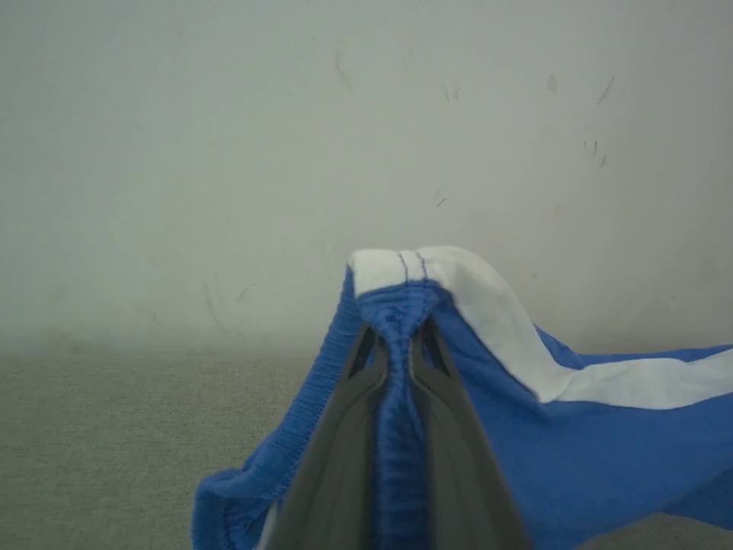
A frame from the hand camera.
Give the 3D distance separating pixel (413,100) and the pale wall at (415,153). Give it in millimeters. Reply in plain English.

I get 48 mm.

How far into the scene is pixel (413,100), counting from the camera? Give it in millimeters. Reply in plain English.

Around 334 mm.

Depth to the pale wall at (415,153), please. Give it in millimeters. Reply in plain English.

360 mm.

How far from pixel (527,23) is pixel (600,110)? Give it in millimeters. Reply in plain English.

About 117 mm apart.

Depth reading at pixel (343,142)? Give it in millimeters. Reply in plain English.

Looks like 352 mm.

